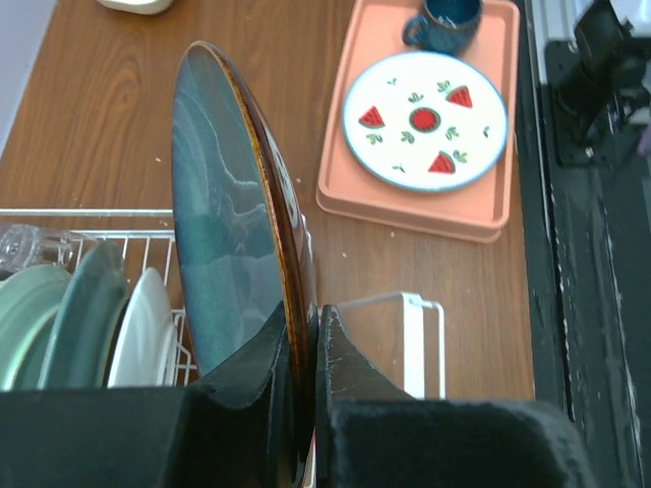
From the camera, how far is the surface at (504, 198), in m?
Roughly 0.465 metres

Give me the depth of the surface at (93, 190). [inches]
Roughly 20.6 inches

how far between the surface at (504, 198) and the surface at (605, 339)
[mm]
Roughly 195 millimetres

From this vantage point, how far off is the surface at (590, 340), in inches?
Roughly 17.5 inches

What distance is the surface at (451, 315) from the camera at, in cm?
Roughly 46.2 centimetres

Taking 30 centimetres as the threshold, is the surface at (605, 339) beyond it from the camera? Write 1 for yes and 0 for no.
1

